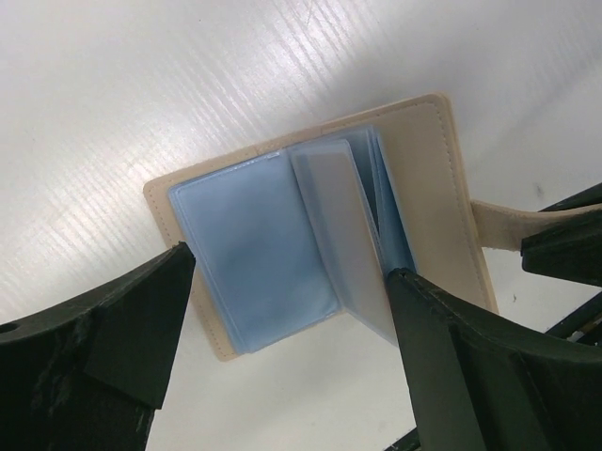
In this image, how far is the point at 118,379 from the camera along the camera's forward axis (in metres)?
0.092

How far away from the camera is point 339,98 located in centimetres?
18.4

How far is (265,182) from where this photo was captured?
0.185 m

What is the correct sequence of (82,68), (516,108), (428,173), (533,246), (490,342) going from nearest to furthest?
(490,342) < (533,246) < (428,173) < (82,68) < (516,108)

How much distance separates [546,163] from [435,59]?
0.295 feet

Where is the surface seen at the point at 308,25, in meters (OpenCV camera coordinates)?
(0.003, -0.098, 0.175)

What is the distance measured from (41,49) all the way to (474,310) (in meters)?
0.201

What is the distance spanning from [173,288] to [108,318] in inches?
1.64

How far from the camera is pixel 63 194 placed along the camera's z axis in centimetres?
17.6

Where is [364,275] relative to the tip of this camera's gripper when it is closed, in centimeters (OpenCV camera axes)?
(3.2, 0.1, 0.9)

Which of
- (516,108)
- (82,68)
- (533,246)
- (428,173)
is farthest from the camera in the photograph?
(516,108)

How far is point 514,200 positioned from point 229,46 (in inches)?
6.91

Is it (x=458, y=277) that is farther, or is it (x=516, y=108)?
(x=516, y=108)

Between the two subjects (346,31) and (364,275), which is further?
(346,31)

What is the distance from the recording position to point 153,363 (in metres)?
0.114

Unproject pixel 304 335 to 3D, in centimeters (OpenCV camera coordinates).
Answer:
(0.0, 6.1, 21.1)

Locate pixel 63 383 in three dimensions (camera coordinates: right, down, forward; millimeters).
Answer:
(-48, 30, 72)

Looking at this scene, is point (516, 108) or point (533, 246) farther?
point (516, 108)

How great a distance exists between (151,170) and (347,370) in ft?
0.515

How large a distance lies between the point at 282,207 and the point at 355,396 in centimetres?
12.7

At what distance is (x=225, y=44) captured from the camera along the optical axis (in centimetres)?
17.2

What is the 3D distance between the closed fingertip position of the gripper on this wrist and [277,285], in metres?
0.050

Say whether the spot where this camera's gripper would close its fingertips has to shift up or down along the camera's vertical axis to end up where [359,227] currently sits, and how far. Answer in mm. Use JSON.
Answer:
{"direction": "up", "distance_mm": 20}

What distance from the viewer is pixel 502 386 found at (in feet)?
0.213

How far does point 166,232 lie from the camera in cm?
18.7

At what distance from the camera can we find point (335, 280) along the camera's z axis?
192 mm

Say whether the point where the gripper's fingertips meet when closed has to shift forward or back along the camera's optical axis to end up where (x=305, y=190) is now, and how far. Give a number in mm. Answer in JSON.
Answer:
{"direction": "forward", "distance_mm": 32}
